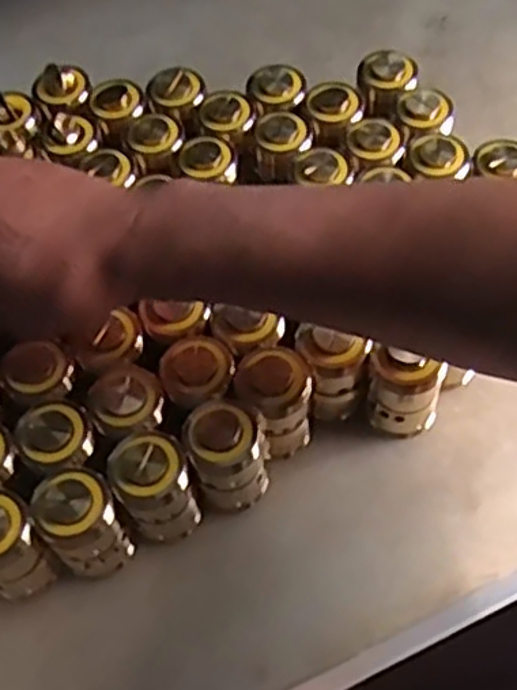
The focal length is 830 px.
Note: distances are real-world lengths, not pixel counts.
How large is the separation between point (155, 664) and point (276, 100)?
34.0 centimetres

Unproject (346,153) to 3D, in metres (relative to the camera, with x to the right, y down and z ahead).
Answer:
(0.053, -0.115, 0.501)

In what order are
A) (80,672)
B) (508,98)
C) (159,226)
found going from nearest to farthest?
1. (159,226)
2. (80,672)
3. (508,98)

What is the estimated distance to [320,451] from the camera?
0.47 meters

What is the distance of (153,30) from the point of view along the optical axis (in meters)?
0.63

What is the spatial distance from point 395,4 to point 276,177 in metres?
0.23

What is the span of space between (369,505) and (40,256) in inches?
8.61

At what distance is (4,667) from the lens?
41.6 cm

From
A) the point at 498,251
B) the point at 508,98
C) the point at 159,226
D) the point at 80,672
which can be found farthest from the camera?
the point at 508,98

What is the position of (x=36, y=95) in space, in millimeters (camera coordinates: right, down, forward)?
(-143, -160, 538)

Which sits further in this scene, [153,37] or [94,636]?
[153,37]

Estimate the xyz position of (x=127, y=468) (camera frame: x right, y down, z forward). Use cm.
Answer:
(-6.2, 5.9, 39.1)

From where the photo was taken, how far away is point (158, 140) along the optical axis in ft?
1.69

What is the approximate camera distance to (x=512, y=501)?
0.44m

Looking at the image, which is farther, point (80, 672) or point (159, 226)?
point (80, 672)

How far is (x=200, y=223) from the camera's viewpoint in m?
0.35

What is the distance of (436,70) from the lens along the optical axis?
0.61 metres

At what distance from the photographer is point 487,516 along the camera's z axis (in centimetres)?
44.0

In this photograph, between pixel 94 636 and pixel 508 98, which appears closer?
pixel 94 636

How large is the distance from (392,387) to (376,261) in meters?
0.10

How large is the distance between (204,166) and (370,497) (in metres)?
0.22

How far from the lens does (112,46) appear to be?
0.62m

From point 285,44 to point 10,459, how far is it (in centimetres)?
38.7
